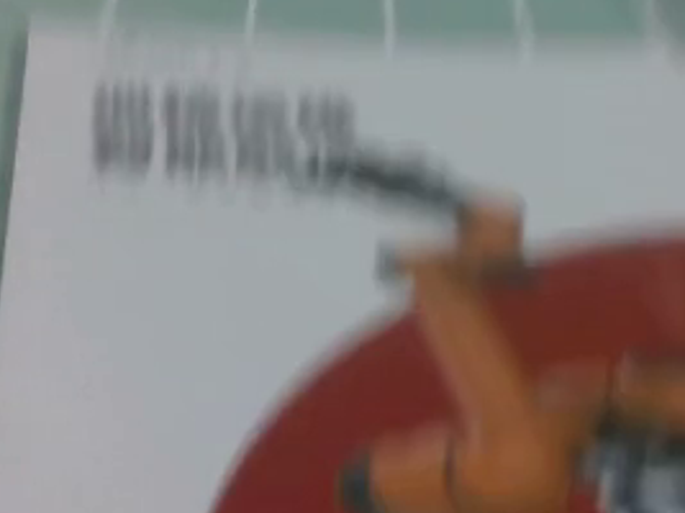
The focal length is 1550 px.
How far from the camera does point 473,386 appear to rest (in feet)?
1.19

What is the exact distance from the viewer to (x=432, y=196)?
437 millimetres

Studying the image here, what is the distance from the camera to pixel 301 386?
1.166 ft

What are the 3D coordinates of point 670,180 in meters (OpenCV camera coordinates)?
(0.097, -0.022, 0.460)

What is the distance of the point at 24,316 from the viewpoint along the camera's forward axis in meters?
0.37

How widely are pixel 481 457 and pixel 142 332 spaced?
87mm

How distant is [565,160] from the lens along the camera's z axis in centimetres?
46.4

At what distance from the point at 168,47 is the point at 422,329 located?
168 mm

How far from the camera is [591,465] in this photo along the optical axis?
1.123 ft

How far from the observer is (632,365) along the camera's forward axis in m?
0.38

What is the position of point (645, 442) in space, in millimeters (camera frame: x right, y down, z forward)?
(68, 42, 350)

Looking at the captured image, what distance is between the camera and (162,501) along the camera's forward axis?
0.32 metres

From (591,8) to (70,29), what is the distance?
19.0 centimetres

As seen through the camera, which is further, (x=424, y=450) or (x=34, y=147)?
(x=34, y=147)

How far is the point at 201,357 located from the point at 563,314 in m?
0.09

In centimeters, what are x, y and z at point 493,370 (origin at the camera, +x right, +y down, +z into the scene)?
(3.6, 2.7, 36.9)

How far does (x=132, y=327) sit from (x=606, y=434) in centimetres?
11.4

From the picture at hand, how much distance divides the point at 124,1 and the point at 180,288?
181 millimetres

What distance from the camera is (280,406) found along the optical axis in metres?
0.35
